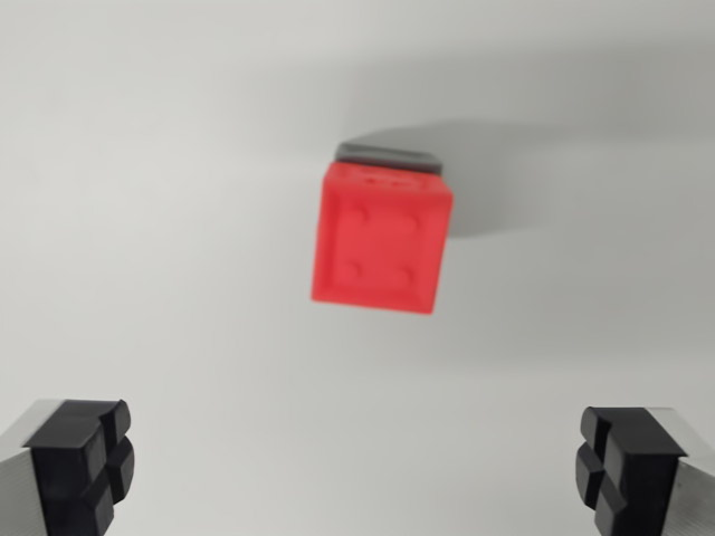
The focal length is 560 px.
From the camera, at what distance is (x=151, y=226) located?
1.120ft

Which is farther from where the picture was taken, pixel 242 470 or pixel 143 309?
pixel 242 470

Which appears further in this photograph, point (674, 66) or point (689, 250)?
point (689, 250)

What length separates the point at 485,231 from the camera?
344 mm

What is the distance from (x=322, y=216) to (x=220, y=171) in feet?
0.409

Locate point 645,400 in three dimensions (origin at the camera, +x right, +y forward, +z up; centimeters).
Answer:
(18.4, 37.7, -8.6)

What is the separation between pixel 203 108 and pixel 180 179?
43 mm

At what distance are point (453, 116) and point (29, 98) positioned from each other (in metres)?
0.239

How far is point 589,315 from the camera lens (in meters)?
0.360

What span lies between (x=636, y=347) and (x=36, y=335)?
382 mm

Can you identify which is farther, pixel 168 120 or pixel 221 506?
pixel 221 506

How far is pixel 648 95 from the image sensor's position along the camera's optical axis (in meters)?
0.323

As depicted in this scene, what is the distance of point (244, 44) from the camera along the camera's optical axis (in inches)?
12.36

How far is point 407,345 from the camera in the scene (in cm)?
36.4

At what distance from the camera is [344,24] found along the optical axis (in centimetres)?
31.1

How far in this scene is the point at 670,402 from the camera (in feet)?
1.238

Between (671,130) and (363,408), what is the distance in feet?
0.828

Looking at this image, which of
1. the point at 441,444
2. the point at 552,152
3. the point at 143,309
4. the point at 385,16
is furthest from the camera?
the point at 441,444

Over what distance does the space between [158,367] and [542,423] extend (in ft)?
0.840

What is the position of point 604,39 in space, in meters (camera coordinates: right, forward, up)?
(0.131, 0.314, 0.127)

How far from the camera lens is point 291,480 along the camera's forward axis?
1.285ft

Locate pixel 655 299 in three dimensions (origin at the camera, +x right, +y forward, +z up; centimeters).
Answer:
(18.1, 35.7, -1.9)

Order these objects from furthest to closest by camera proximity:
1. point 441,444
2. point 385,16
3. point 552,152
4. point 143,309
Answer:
1. point 441,444
2. point 143,309
3. point 552,152
4. point 385,16
